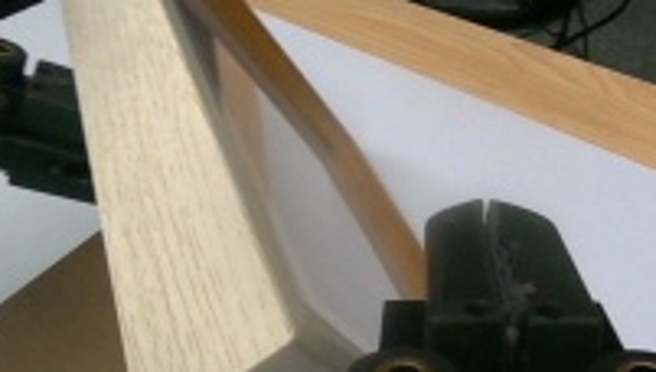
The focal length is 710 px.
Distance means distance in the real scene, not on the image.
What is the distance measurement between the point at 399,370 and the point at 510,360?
0.013 m

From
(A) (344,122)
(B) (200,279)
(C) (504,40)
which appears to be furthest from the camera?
(C) (504,40)

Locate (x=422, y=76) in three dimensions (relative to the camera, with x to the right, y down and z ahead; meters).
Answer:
(0.059, -0.067, 0.438)

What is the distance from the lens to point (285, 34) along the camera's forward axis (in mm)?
498

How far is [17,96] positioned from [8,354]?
0.116 meters

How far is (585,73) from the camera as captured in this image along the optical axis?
0.453 metres

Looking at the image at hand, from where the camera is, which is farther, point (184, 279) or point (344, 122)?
point (344, 122)

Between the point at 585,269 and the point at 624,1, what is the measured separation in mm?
1555

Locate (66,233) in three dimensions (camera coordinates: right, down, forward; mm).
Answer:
(-130, 25, 374)

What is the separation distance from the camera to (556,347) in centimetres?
7.3

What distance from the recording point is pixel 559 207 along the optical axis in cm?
34.0

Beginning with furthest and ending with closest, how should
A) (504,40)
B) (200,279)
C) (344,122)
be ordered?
(504,40) → (344,122) → (200,279)

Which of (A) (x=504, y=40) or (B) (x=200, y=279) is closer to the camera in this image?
(B) (x=200, y=279)

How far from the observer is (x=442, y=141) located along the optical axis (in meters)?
0.389

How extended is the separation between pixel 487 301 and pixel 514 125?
0.330 meters

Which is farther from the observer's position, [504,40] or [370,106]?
[504,40]

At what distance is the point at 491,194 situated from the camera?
35.3 cm

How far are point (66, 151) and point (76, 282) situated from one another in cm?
8.0

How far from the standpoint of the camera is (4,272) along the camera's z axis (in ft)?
1.182

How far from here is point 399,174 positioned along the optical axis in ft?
1.225

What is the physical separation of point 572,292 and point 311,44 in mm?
421

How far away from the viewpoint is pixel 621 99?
1.403 ft

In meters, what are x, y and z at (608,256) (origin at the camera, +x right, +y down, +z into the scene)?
(0.129, 0.032, 0.312)
